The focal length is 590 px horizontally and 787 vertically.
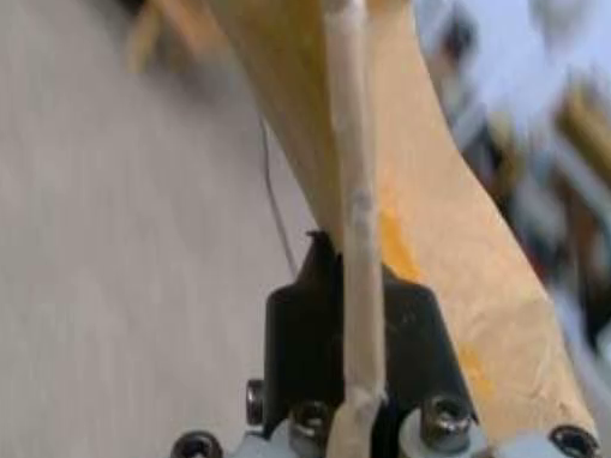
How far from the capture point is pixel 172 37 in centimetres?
160.0

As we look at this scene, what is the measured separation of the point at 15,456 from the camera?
0.59 m

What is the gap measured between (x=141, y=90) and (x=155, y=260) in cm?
43.1

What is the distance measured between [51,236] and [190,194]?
0.37 m

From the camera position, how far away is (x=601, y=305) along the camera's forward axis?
124.68 inches

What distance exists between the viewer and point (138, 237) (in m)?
0.96

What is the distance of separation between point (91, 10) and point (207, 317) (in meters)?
0.70

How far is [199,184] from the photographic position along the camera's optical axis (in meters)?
1.22

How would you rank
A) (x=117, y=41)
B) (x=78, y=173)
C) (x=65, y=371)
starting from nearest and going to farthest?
(x=65, y=371) → (x=78, y=173) → (x=117, y=41)

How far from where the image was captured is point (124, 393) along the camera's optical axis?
0.74 meters

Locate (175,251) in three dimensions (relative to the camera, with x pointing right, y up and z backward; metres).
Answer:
(-0.227, -0.030, -1.015)

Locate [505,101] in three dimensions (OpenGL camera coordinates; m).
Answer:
(1.136, 0.540, -3.391)

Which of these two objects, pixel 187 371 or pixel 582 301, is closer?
pixel 187 371

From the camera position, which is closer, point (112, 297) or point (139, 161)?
point (112, 297)

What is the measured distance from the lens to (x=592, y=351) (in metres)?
3.09

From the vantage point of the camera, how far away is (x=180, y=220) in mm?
1087

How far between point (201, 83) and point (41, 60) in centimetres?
52.6
